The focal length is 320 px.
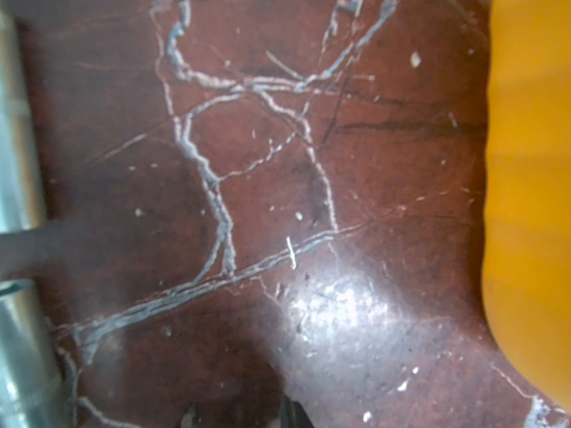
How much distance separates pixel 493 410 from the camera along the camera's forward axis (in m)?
0.119

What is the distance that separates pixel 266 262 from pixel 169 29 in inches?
2.39

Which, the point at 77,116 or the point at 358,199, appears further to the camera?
the point at 358,199

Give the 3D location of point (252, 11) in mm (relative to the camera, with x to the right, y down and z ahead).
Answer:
(-9, -46, 80)

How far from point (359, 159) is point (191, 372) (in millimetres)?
76

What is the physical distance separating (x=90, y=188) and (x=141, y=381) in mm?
54

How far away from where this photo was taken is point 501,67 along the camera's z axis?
8.9 cm

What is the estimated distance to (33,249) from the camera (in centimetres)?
7.4

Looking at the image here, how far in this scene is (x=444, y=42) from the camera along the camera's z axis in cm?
9.4

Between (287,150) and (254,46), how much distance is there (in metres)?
0.025

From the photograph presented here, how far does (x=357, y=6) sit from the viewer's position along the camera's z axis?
87 millimetres

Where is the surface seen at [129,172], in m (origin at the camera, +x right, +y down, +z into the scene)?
(-0.040, -0.010, 0.078)

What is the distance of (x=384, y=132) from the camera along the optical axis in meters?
0.094

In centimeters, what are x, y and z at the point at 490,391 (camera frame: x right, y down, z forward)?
(7.0, 5.8, 11.8)

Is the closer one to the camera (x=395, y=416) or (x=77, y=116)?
(x=77, y=116)

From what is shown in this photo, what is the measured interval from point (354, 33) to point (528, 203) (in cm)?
5.7

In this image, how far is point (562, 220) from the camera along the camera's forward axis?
0.074 m

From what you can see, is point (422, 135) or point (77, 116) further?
point (422, 135)

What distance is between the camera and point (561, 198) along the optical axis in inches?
2.92

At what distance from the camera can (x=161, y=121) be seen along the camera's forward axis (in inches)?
3.07

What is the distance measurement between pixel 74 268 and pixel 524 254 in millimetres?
114
